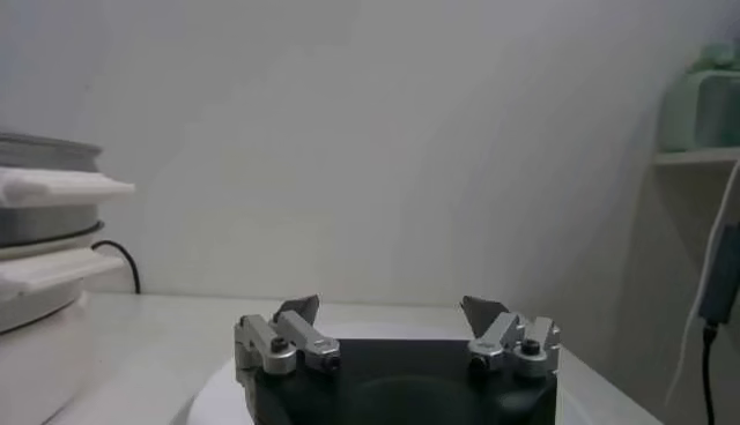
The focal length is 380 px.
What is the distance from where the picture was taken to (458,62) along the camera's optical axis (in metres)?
0.60

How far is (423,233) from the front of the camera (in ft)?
2.06

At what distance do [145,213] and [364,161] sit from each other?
0.36 m

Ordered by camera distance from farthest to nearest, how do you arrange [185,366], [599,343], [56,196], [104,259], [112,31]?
[599,343]
[112,31]
[185,366]
[104,259]
[56,196]

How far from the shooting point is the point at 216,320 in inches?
20.58

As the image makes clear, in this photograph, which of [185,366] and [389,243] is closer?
[185,366]

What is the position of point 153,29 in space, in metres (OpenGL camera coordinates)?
(-0.337, 0.281, -0.572)

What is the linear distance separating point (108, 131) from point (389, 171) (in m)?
0.44

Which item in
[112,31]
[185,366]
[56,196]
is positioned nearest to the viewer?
[56,196]

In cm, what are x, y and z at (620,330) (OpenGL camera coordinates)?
(44.1, -21.0, -67.3)

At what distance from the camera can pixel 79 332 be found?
0.32 metres

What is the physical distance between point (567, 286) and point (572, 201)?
14.9 centimetres

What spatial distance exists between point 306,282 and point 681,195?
2.172 ft

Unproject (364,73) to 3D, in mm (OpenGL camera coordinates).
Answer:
(-15, 221, -594)

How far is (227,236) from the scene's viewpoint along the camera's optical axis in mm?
609

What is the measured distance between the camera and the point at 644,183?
2.119ft

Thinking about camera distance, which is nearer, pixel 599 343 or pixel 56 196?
pixel 56 196

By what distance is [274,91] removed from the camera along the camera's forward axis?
590mm

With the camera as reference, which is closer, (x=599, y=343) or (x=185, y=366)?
(x=185, y=366)

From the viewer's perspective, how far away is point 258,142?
1.958ft

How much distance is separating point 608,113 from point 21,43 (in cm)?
92.9

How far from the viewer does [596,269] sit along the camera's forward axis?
25.90 inches

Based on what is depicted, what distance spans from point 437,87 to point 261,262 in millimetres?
401
